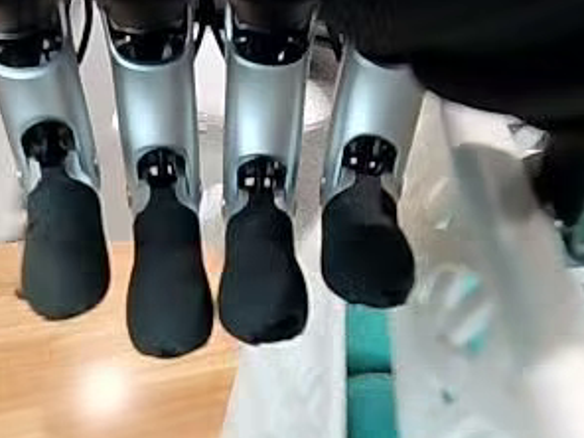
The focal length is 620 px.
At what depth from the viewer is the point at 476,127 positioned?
0.14 meters

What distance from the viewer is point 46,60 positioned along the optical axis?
10.4cm

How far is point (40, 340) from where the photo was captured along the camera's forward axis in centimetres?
32.1

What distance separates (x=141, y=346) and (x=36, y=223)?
0.095ft

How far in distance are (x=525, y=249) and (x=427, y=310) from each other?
2.3 centimetres

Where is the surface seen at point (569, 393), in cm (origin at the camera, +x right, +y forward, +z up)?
(3.8, 9.0, -2.4)

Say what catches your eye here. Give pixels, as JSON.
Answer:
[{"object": "basket", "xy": [504, 330]}]

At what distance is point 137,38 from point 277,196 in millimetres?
39

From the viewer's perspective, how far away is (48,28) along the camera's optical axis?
9.6 centimetres

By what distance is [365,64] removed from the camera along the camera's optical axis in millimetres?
99

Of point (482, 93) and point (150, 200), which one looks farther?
point (150, 200)

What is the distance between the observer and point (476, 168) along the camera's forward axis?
0.13 metres

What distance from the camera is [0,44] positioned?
0.10 metres

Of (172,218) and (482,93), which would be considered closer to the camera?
(482,93)

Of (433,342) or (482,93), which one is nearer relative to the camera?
(482,93)

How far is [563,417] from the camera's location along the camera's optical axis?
8.8cm

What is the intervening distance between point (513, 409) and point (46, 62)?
0.308ft

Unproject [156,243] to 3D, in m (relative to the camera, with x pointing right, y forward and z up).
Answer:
(-0.026, 0.115, -0.005)
